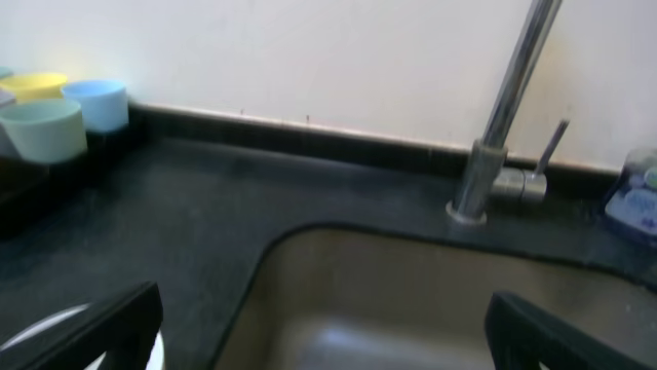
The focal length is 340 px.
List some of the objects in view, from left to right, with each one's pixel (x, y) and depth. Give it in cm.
1. yellow cup: [27, 87]; 45.5 cm
2. black tray: [28, 191]; 32.8 cm
3. light green cup: [50, 131]; 36.2 cm
4. light blue cup: [103, 103]; 43.8 cm
5. metal sink: [321, 299]; 30.1 cm
6. silver faucet: [486, 176]; 37.1 cm
7. dish soap bottle: [630, 208]; 39.7 cm

